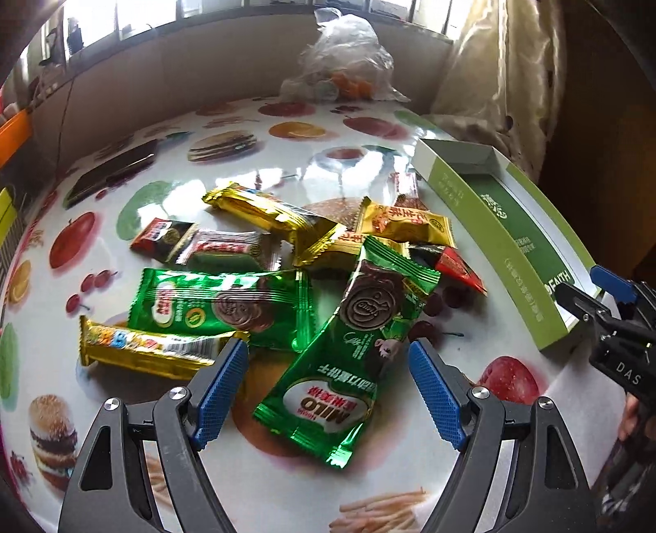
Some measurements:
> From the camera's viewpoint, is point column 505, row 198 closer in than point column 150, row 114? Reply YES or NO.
YES
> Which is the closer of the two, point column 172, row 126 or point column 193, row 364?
Point column 193, row 364 is in front.
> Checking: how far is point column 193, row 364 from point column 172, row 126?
About 43.4cm apart.
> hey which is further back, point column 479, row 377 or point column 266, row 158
Point column 266, row 158.
